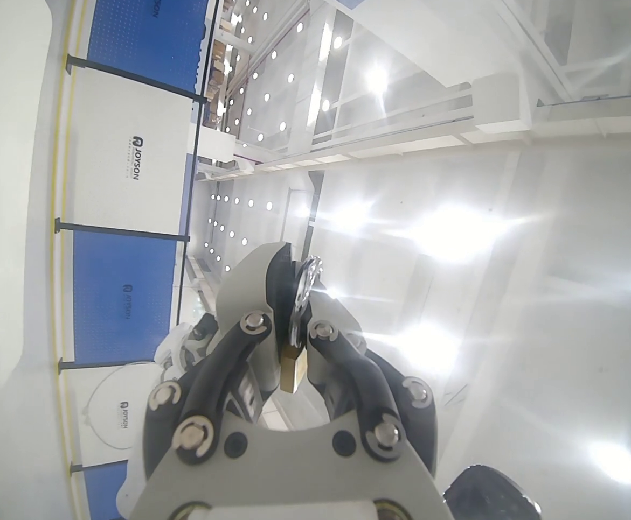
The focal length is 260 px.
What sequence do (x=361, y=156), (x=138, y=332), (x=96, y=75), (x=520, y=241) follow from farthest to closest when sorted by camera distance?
(x=361, y=156), (x=520, y=241), (x=138, y=332), (x=96, y=75)

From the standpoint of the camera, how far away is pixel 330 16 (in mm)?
4159

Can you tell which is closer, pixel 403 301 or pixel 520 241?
pixel 520 241

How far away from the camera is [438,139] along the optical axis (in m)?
3.970

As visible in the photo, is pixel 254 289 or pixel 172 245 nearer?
pixel 254 289

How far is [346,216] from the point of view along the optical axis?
504.6cm

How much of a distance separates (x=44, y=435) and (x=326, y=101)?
609.1 cm

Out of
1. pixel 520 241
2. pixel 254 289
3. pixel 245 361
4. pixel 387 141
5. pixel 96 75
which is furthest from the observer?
pixel 387 141

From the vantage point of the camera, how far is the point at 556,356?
2.919m

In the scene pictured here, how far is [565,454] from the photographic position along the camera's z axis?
266.3cm

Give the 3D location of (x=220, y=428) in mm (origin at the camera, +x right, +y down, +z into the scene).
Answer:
(-24, 42, 61)

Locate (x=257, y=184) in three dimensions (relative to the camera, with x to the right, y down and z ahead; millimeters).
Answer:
(-1452, -1909, 6469)

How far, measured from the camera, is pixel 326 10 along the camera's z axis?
4180mm

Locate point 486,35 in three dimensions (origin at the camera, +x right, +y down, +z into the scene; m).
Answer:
(2.016, -2.639, 2.951)

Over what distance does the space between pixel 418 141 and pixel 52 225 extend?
4.709m

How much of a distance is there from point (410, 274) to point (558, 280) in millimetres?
1807

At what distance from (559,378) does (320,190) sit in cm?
470.3

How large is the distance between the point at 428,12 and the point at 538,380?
4353 millimetres

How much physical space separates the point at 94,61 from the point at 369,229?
13.638 ft

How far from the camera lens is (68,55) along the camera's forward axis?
1881mm

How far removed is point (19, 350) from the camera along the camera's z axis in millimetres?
392

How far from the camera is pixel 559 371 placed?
287.1cm

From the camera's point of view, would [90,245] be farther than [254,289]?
Yes
